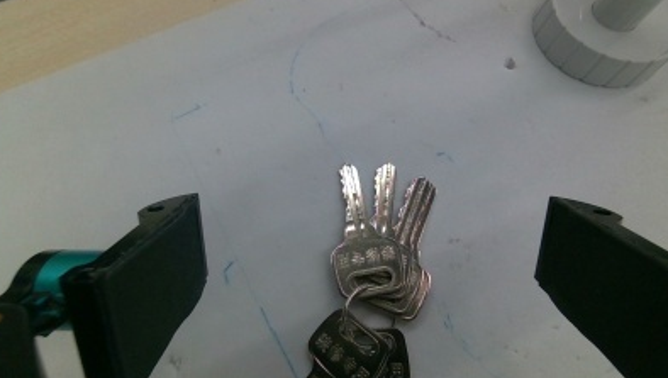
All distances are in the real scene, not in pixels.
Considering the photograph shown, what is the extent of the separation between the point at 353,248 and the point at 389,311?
0.97 inches

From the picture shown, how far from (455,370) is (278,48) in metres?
0.147

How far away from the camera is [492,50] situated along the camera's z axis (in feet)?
0.557

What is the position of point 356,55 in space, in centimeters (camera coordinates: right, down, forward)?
(1.0, -6.0, 16.6)

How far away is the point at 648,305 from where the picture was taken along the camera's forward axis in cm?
6.6

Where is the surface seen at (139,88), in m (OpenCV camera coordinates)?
(-0.083, -0.043, 0.158)

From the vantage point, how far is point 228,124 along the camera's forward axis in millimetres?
152

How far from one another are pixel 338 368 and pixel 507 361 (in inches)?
2.23

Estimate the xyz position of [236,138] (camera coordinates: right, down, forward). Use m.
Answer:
(-0.040, -0.021, 0.150)

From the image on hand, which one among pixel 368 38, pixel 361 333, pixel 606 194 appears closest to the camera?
pixel 361 333

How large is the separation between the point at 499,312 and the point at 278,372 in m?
0.078

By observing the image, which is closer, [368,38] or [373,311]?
[373,311]

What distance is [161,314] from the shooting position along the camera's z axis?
0.071 m

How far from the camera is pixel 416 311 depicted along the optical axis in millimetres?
126

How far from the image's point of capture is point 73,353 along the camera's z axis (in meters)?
0.106

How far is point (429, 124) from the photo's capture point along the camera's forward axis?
0.505 ft

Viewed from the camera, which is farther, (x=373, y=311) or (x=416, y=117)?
(x=416, y=117)

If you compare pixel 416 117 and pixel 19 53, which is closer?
pixel 416 117

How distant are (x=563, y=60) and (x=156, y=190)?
0.181 meters

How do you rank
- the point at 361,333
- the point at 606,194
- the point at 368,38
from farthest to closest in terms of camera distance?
the point at 368,38
the point at 606,194
the point at 361,333

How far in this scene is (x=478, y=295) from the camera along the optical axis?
0.423 feet

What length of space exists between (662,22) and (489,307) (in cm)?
14.8

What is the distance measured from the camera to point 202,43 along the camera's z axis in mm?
167
